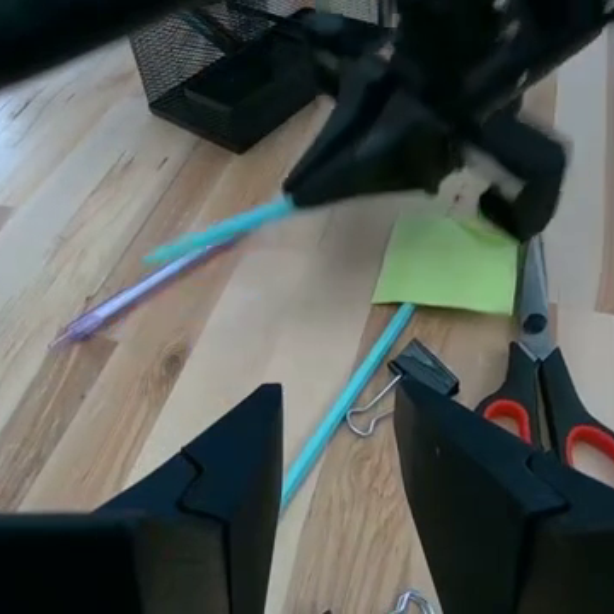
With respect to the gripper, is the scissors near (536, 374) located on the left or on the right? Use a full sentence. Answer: With respect to the fingers, the scissors near (536, 374) is located on the right.
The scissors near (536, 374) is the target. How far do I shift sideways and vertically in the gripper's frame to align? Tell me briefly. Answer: Move 112 millimetres to the right and 68 millimetres down.
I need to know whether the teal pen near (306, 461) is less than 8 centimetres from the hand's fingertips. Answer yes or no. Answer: no
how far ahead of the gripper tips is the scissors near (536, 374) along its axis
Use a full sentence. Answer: Only counting the approach direction, the scissors near (536, 374) is forward of the fingertip plane by 153 millimetres.
